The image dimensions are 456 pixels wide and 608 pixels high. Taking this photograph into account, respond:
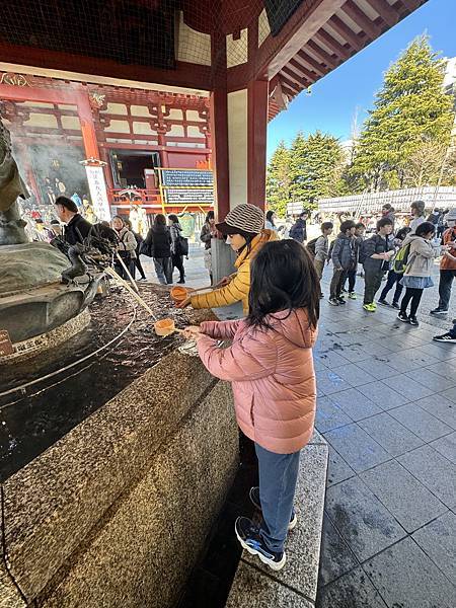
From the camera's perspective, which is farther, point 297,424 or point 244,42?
point 244,42

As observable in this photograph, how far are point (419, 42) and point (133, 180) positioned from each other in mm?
24881

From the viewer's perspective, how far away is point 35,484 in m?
0.89

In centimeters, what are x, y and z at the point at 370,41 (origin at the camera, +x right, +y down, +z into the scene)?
(209, -386, 411)

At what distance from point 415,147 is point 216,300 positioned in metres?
27.6

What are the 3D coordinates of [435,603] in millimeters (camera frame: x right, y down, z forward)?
(1041, 1504, 1406)

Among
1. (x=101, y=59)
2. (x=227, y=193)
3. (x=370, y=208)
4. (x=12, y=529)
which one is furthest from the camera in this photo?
(x=370, y=208)

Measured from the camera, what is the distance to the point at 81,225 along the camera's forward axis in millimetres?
3645

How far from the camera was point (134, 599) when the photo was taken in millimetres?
1096

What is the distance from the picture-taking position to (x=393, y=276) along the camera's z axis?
19.5ft

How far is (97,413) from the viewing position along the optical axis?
1.20 m

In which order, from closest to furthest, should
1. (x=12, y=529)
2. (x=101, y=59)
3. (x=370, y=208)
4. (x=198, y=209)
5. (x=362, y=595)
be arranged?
(x=12, y=529) < (x=362, y=595) < (x=101, y=59) < (x=198, y=209) < (x=370, y=208)

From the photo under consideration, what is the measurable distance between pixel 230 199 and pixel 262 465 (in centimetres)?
523

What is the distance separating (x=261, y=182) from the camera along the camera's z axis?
5273 mm

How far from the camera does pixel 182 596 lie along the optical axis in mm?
1436

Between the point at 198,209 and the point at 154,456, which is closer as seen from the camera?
the point at 154,456

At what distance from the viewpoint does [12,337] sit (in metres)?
1.56

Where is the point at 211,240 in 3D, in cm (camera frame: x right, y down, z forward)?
(-37, -140, 619)

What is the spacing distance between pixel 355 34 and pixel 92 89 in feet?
39.6

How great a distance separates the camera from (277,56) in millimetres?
3943

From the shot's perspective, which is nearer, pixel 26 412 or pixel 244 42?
pixel 26 412

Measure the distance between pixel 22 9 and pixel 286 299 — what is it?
542 cm

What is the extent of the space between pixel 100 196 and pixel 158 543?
1482 cm
